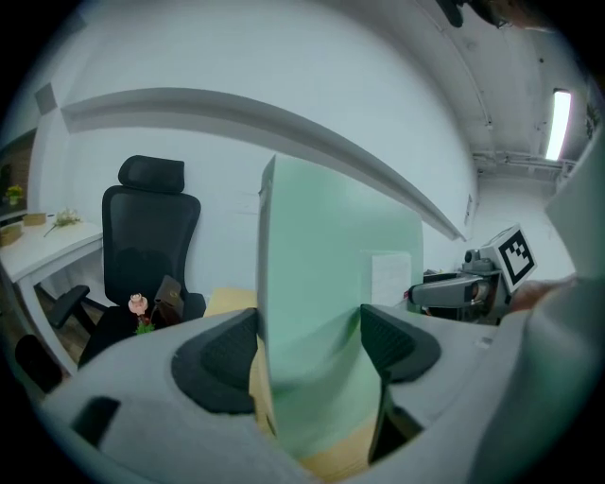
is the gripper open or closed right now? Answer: It's partly open, with its fingers apart on either side of a pale green object.
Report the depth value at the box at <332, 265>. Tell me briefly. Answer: 8.6 cm or so.
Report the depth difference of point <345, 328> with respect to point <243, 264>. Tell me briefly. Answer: -69.3 cm, approximately.
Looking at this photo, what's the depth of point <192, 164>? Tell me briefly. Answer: Close to 55.2 cm.
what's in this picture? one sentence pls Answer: A fisheye view from a gripper with a pale green box-like object between its dark fingers, with a black office chair, a white table with flowers, and a device carrying a black-and-white marker in a white room.
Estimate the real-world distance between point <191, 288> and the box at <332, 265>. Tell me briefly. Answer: roughly 96.4 cm
